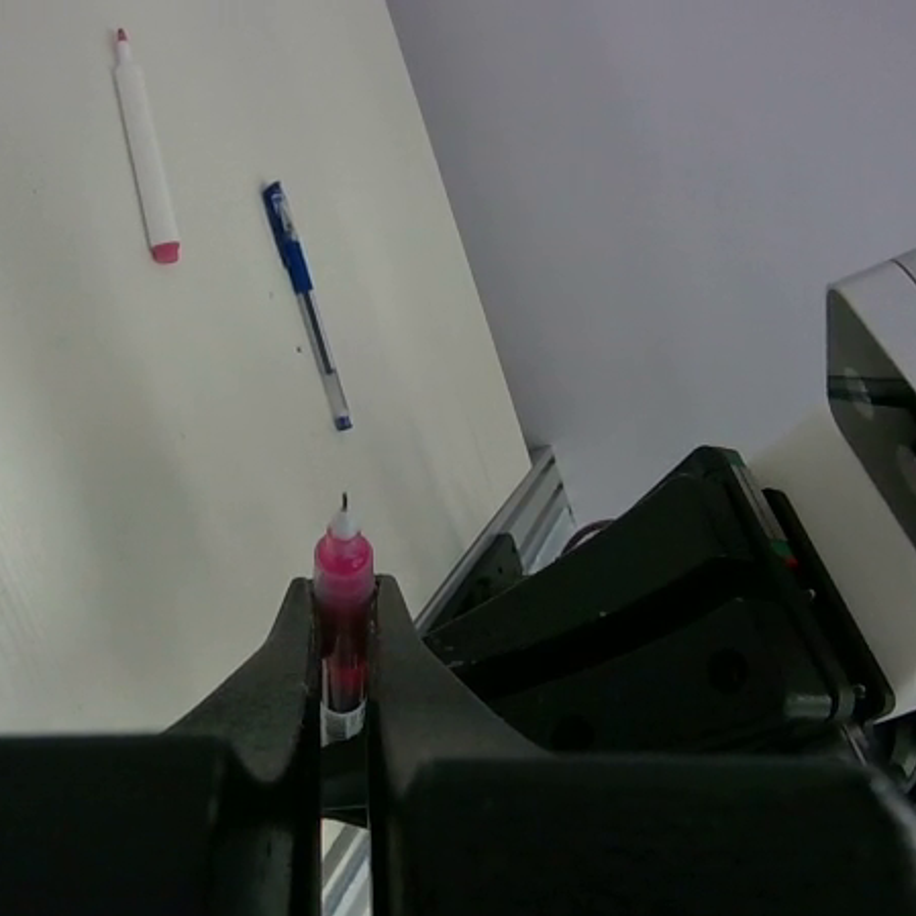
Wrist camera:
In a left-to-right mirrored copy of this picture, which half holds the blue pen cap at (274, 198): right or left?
right
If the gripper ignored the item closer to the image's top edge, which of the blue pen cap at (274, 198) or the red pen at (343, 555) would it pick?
the red pen
